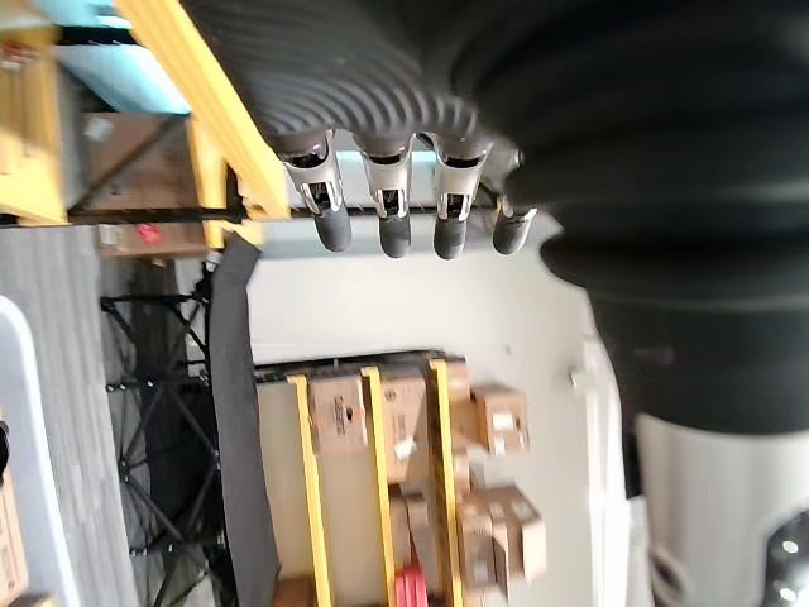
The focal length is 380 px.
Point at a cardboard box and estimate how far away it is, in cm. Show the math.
Position in the image: (335, 397)
Opposite edges: (311, 417), (364, 412)
Span in pixels = sqrt((364 - 311)^2 + (417 - 412)^2) = 53 px
Real span ≈ 20.0 cm
Depth = focal length * real span / span in pixels = 380 * 20.0 / 53 = 143.4 cm
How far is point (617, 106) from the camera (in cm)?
4.6
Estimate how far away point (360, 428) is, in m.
1.495
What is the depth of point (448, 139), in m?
0.093
